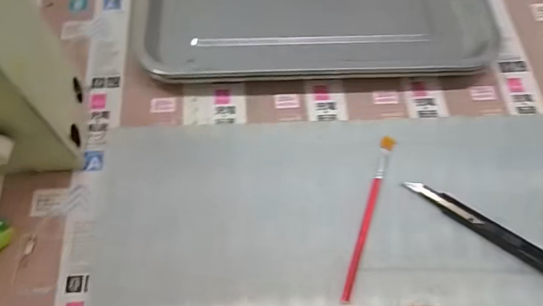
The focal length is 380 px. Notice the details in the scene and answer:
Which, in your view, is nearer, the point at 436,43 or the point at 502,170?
the point at 502,170

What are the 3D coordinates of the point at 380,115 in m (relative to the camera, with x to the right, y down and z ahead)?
(0.103, -0.034, 0.373)

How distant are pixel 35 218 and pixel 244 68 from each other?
23.2cm

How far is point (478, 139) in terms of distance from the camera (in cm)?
36.9

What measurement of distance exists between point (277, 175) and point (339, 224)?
0.067 metres

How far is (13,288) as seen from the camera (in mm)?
282

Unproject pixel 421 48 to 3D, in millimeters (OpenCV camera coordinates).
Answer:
(149, -103, 398)

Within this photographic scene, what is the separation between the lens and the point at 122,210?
31.7 cm

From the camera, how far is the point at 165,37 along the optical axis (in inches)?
15.55

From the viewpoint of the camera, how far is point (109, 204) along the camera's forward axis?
319 millimetres

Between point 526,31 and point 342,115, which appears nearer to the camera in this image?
point 342,115

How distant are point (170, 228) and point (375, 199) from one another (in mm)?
175

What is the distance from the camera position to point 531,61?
415mm

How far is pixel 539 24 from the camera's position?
0.425 metres

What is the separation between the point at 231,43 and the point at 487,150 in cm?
26.7

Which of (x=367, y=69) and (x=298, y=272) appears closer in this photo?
(x=298, y=272)

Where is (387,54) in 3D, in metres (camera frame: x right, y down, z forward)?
(0.115, -0.098, 0.396)

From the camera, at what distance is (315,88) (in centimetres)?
38.2

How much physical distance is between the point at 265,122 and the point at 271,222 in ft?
0.314

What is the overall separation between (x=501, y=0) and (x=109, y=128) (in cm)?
43.7

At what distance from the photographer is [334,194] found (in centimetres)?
33.2

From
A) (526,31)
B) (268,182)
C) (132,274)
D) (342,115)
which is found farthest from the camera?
(526,31)

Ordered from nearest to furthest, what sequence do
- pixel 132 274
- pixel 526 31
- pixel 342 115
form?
1. pixel 132 274
2. pixel 342 115
3. pixel 526 31
